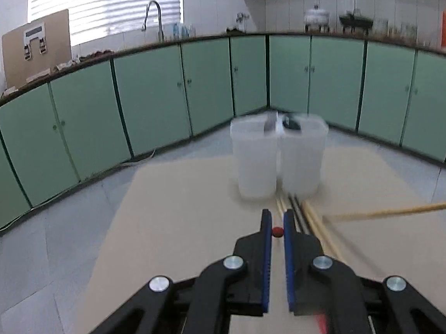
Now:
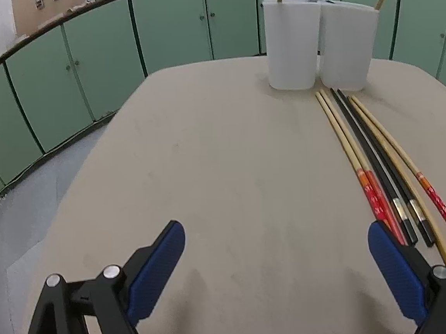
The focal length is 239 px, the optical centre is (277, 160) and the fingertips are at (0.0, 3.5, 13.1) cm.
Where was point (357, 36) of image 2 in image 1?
[305, 156]
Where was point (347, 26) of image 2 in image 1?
[300, 150]
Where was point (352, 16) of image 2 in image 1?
[303, 142]
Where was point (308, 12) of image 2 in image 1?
[268, 144]
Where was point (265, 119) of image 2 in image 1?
[236, 230]
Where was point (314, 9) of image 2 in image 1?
[273, 141]
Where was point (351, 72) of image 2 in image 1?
[304, 182]
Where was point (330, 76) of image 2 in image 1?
[288, 185]
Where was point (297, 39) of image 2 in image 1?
[257, 163]
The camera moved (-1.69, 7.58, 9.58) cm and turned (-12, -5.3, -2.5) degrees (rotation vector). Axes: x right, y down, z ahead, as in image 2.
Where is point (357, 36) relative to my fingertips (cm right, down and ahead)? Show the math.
Match in image 1: (305, 156)
Lens distortion: too large to triangulate
Depth ≈ 26.0 cm
Right of the camera ≈ 10.1 cm
Down from the camera ≈ -15.7 cm
Offset = (right, down, depth) − fingertips = (10.1, -15.7, 26.0) − (0.0, 3.5, 13.1) = (10.1, -19.2, 12.9) cm
Between the fingers? no
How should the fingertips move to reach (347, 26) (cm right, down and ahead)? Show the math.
Match in image 1: (300, 150)
Lens distortion: too large to triangulate
Depth ≈ 25.2 cm
Right of the camera ≈ 8.6 cm
Down from the camera ≈ -16.5 cm
Offset = (right, down, depth) − fingertips = (8.6, -16.5, 25.2) − (0.0, 3.5, 13.1) = (8.6, -20.0, 12.1) cm
Between the fingers? no
